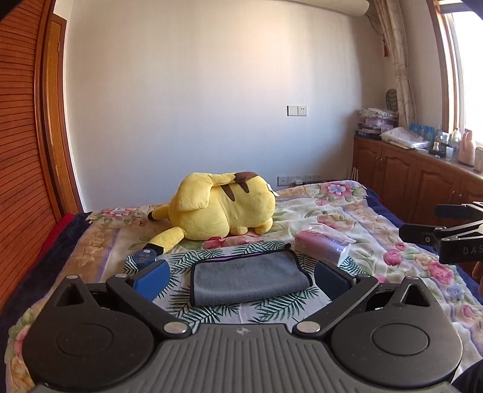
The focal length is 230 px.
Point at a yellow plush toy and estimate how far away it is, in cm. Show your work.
Position in the image: (210, 205)
Edge pixels: (201, 172), (214, 236)
Size in pixels = √((214 − 201)² + (236 − 172)²) = 65 px
Actual size ≈ 22.3 cm
Distance = focal length × actual size / size in pixels = 230 × 22.3 / 65 = 78.9 cm
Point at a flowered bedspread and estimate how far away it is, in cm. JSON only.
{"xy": [116, 234], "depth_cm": 76.2}
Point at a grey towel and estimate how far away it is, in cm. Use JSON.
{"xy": [228, 280], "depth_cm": 54.6}
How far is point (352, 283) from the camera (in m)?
0.094
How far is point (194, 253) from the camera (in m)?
0.668
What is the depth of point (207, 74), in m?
1.433
